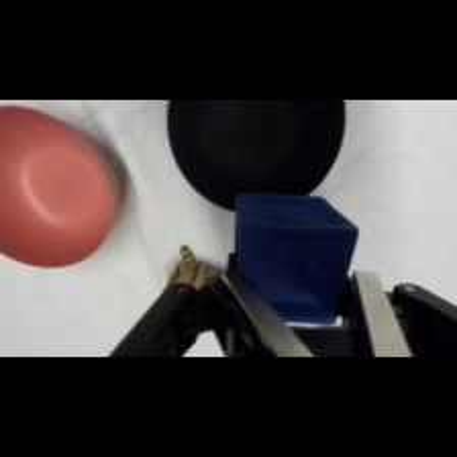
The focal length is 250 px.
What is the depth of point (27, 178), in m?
0.314
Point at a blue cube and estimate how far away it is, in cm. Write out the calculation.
Position in the image: (296, 254)
Opposite edges: (239, 257), (349, 261)
Size in the image = √((349 - 239)² + (261 - 257)²) = 110 px
True size ≈ 5.1 cm
Depth = focal length × true size / size in the image = 250 × 5.1 / 110 = 11.6 cm
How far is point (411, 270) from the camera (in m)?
0.354
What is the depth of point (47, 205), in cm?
32.6
